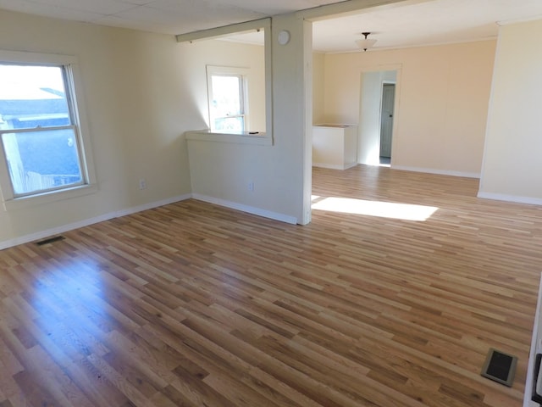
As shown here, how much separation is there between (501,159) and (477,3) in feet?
7.59

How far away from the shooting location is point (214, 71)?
5.59 metres

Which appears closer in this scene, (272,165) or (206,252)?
(206,252)

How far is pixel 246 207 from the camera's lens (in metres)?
4.89

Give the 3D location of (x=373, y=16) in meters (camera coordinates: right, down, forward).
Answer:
(1.25, -2.27, 4.23)

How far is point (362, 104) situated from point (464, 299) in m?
6.03

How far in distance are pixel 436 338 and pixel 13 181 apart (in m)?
4.28

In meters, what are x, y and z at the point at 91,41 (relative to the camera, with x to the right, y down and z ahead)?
(-2.12, -1.91, 4.13)

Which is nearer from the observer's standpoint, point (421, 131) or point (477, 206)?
point (477, 206)

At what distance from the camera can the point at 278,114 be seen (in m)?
4.14

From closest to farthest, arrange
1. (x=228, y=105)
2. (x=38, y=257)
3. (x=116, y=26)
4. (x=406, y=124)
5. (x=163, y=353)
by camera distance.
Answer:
(x=163, y=353), (x=38, y=257), (x=116, y=26), (x=228, y=105), (x=406, y=124)

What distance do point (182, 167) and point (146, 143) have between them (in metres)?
0.70

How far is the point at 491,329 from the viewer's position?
230cm

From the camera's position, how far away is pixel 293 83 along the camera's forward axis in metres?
3.92

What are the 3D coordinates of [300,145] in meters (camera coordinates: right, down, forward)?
(0.34, -0.67, 4.05)

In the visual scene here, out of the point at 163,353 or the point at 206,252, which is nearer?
the point at 163,353

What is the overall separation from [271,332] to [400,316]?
93 cm

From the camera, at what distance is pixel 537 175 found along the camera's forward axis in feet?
15.9

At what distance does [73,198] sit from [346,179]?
4.56m

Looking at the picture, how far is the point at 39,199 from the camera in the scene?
3.96 meters

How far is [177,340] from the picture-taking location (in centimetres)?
225

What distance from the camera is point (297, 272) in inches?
123

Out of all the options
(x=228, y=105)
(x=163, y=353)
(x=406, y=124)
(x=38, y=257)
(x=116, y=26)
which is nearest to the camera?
(x=163, y=353)
